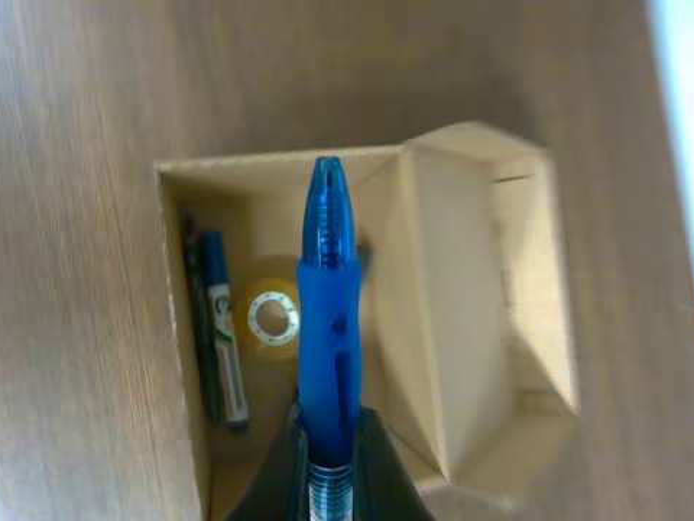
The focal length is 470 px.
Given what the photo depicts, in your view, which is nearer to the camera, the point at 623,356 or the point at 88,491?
the point at 88,491

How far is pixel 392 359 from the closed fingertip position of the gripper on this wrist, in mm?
235

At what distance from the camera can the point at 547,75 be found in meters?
0.41

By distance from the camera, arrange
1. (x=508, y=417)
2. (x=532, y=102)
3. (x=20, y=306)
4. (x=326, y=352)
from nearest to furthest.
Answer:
(x=326, y=352), (x=20, y=306), (x=508, y=417), (x=532, y=102)

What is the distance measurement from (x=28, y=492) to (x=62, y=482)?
21 millimetres

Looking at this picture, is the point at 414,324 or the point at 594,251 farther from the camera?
the point at 594,251

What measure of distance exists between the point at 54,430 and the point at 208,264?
0.15 meters

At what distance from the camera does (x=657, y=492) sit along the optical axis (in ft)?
1.37

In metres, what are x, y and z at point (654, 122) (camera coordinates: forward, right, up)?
(0.435, 0.283, 0.127)

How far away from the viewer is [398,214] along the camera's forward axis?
0.913 feet

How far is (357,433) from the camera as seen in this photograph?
7.9cm

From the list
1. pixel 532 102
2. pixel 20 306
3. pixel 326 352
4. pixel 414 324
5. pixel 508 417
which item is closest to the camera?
pixel 326 352

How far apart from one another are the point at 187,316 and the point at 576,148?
0.35 meters

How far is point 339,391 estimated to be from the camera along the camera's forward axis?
0.270 ft

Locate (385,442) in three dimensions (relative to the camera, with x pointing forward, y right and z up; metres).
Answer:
(0.076, 0.006, -0.029)

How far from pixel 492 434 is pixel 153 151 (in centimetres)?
30.5

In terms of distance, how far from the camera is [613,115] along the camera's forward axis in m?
0.42

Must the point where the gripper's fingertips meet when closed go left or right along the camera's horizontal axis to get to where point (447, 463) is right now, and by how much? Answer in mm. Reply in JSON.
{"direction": "right", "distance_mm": 59}

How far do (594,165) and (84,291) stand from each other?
423 millimetres

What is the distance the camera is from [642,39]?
1.431ft

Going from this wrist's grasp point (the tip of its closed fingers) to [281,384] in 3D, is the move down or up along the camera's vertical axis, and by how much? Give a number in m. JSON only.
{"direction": "down", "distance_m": 0.054}

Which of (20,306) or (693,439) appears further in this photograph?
(693,439)

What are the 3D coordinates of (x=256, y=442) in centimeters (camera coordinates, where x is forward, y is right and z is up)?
(33.0, -6.4, -12.8)

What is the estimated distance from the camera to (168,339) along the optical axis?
1.059 feet

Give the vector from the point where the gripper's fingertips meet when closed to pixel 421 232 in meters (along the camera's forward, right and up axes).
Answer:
(0.173, 0.045, 0.050)

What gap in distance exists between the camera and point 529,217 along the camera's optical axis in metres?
0.35

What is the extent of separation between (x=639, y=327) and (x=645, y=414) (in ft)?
0.25
